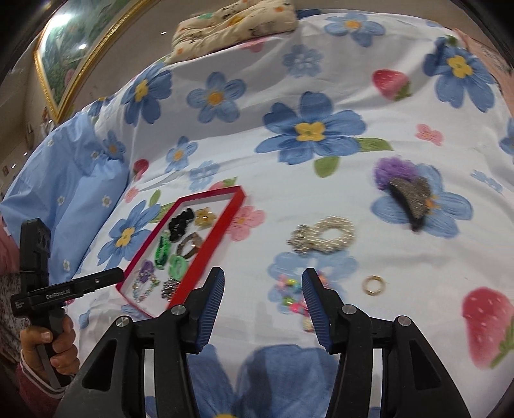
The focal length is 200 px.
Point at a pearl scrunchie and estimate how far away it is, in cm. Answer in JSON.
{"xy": [324, 240], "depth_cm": 25.2}
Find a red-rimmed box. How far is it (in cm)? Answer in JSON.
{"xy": [209, 235], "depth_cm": 30.9}
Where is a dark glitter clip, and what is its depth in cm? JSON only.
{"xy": [413, 199], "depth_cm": 20.6}
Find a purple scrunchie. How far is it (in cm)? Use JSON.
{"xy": [390, 169], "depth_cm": 26.5}
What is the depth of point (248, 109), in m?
0.50
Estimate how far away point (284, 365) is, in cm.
14.1
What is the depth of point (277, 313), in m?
0.21
